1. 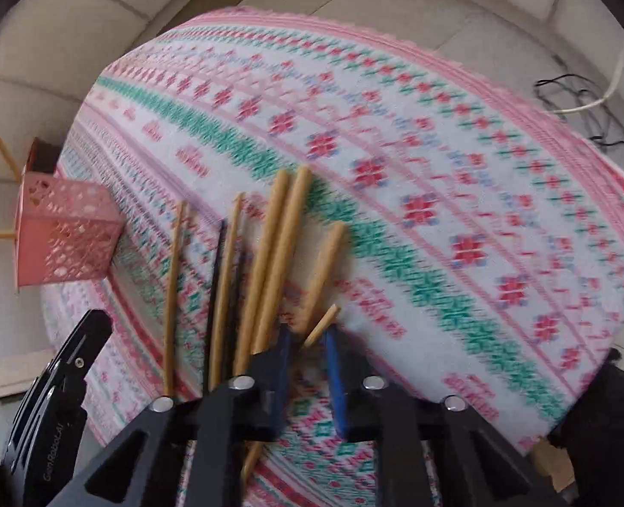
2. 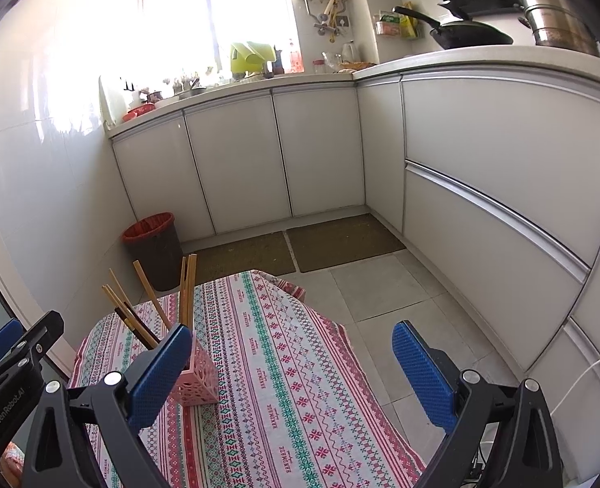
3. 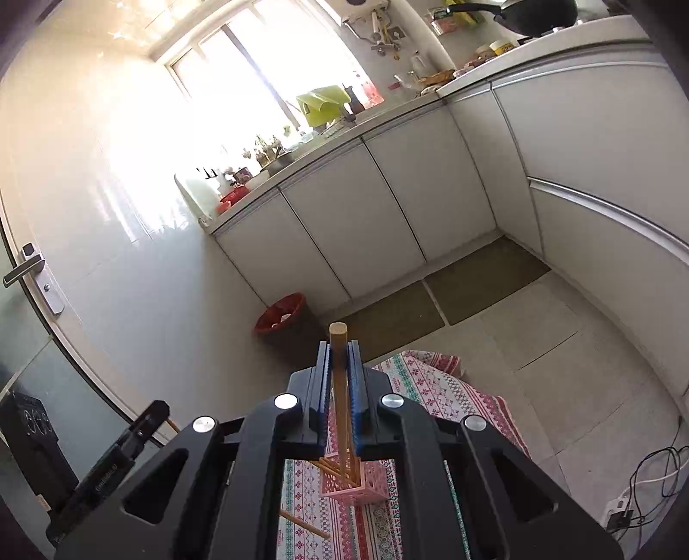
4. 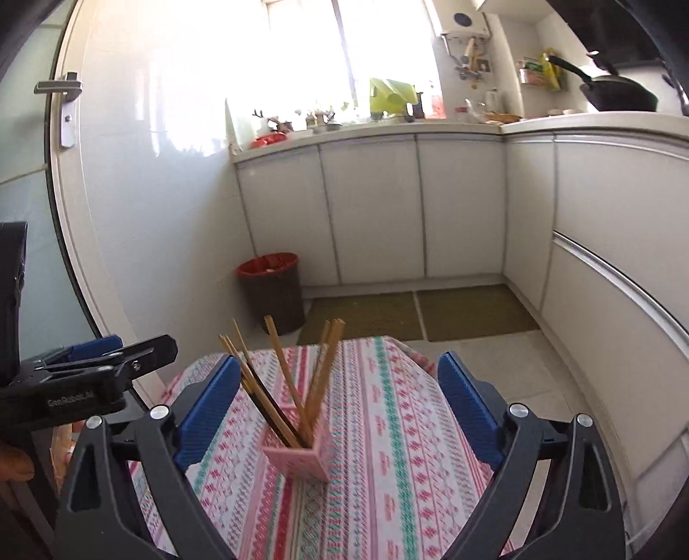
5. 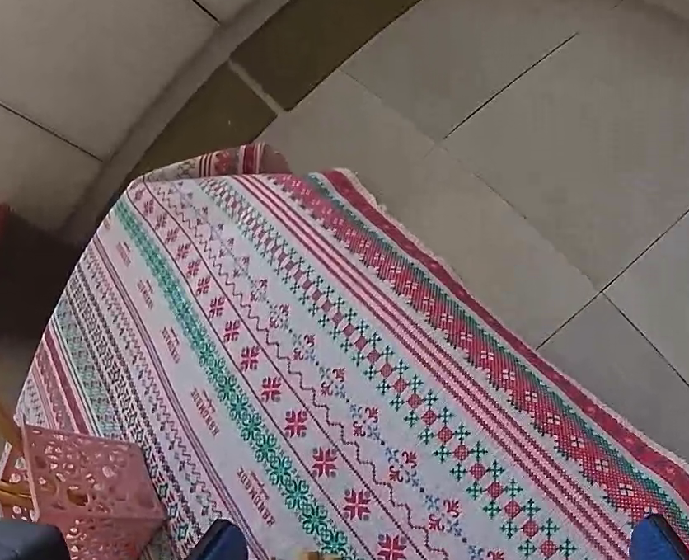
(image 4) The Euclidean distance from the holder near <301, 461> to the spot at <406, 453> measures 16 centimetres.
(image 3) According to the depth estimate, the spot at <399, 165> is 101 centimetres from the camera.
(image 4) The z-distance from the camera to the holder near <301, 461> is 27 centimetres.
